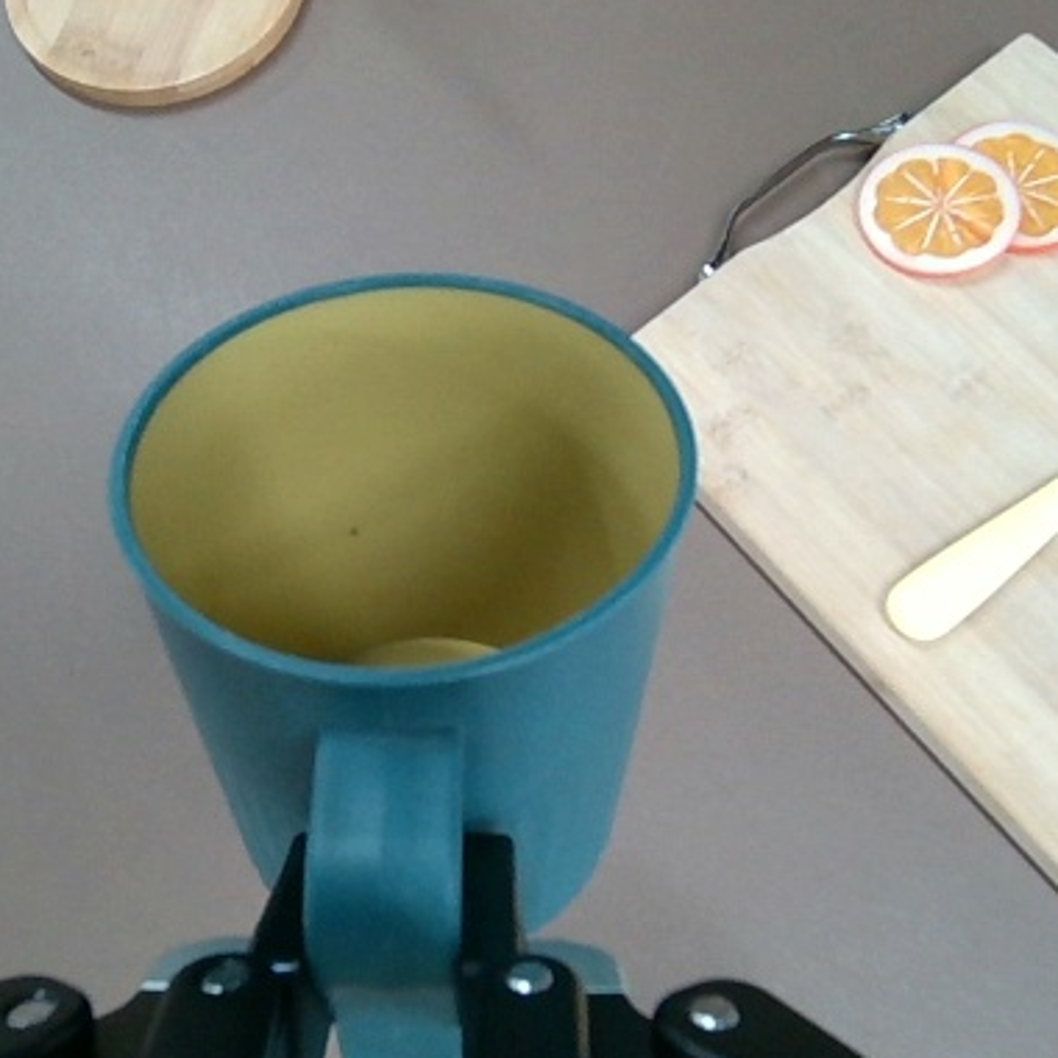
Input: How much length does the cup have in inches? Roughly is fine. Number only.
Output: 4
Input: What depth would a depth sensor at the camera report for the cup in inches? Roughly is fine. Number only.
Output: 8
